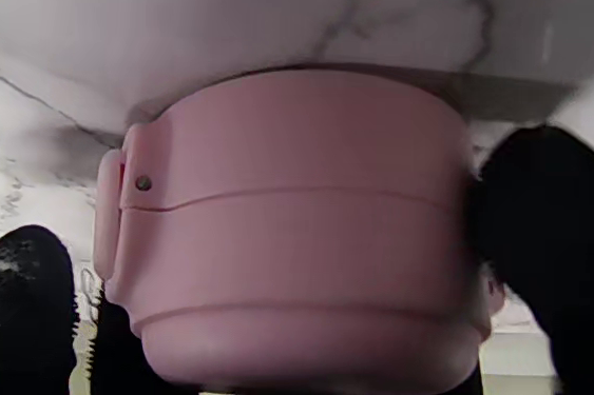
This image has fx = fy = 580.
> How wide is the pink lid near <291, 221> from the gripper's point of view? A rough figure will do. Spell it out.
Fifty-nine millimetres
